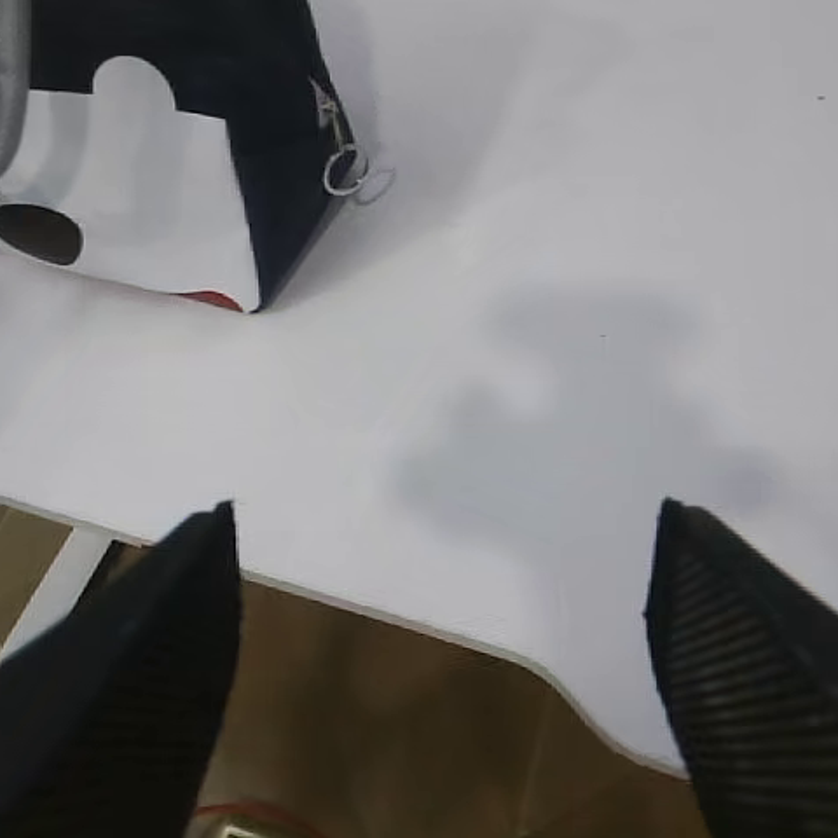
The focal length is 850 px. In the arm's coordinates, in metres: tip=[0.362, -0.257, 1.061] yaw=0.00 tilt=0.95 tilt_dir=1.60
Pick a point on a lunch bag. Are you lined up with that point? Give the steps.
Lunch bag: pixel (133, 140)
Spot straight below the gripper: (460, 771)
Error right in the image ~ -0.151 m
Error up in the image ~ 0.273 m
Image right, in the arm's axes = (cos(yaw), sin(yaw)) = (cos(0.00), sin(0.00)) = (1.000, 0.000)
Image up, in the arm's axes = (-sin(yaw), cos(yaw)) = (0.000, 1.000)
Move = error right * image right + error up * image up = -0.151 * (1.000, 0.000) + 0.273 * (0.000, 1.000) = (-0.151, 0.273) m
New position = tip + move = (0.362, -0.257) + (-0.151, 0.273) = (0.211, 0.016) m
Distance to move = sqrt((-0.151)**2 + 0.273**2) = 0.312 m
Lined up (within 0.02 m)? 0.312 >= 0.02, so no
